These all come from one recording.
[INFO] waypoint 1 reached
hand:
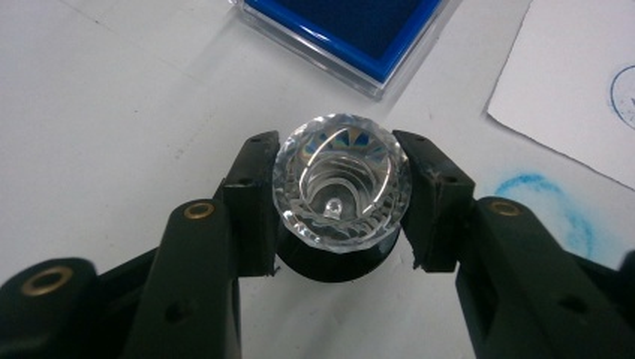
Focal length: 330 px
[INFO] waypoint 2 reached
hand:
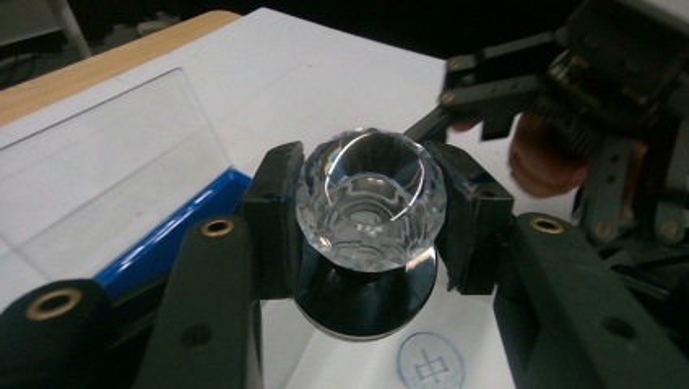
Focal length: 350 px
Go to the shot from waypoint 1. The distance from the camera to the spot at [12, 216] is 143 mm.
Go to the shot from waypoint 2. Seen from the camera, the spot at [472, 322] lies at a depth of 229 mm.
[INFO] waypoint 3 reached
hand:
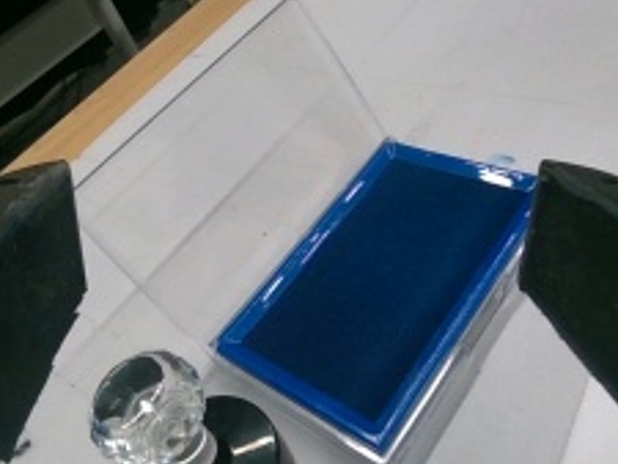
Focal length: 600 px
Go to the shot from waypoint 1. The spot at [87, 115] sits 156 mm from the camera.
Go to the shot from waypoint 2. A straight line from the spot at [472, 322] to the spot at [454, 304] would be 15 mm long.
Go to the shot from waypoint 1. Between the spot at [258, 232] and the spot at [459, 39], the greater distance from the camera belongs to the spot at [459, 39].
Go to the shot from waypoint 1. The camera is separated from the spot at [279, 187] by 90 mm.
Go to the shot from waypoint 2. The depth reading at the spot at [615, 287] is 60 mm.
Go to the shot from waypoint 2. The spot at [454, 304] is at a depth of 237 mm.
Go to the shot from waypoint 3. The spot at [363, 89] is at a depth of 361 mm.
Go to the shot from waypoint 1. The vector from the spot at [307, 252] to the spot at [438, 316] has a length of 69 mm.
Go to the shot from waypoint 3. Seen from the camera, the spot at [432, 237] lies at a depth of 249 mm.
